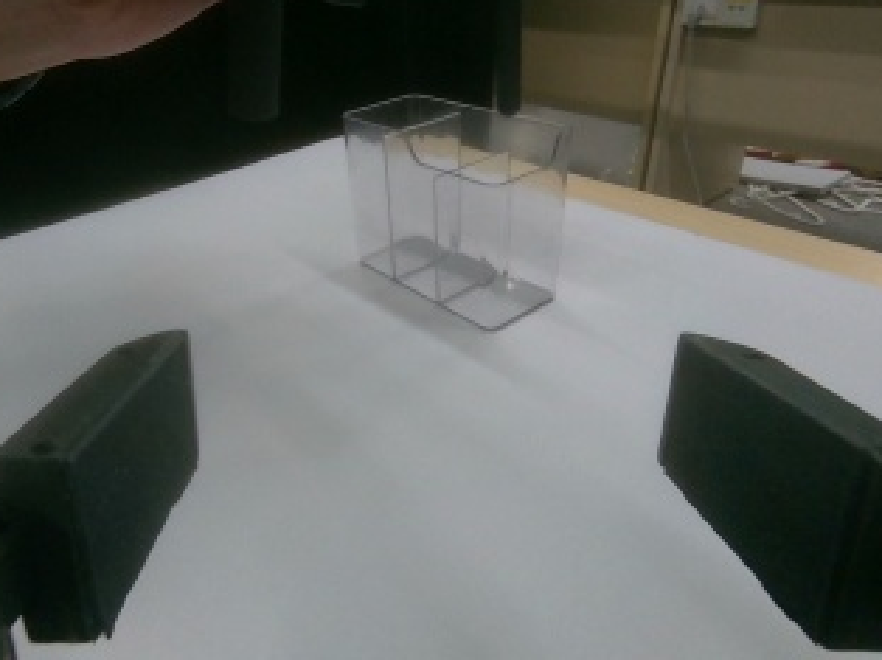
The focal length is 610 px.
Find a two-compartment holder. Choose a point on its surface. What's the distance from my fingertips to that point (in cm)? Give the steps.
Where the fingertips would meet: at (420, 358), depth: about 11.2 cm
Two-compartment holder: at (478, 268), depth: about 32.7 cm
Forward = object depth - fingertip depth = 32.7 - 11.2 = 21.5 cm
Right of the fingertips: about 4.8 cm
Down from the fingertips: about -3.6 cm
Straight-line distance = sqrt(forward^2 + right^2 + down^2) = sqrt(21.5^2 + 4.8^2 + (-3.6)^2) = 22.3 cm
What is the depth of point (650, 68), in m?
1.57
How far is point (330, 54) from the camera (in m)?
0.99
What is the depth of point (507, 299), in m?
0.34
